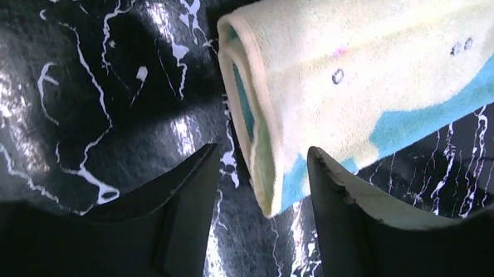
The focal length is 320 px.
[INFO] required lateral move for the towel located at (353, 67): right
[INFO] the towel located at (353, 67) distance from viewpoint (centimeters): 19
